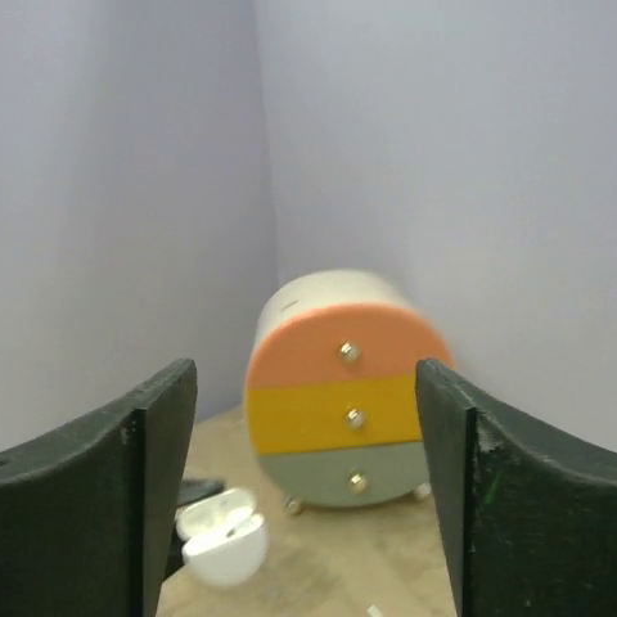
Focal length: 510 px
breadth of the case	0.051 m.
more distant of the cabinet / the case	The cabinet.
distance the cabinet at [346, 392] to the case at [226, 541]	0.254 m.
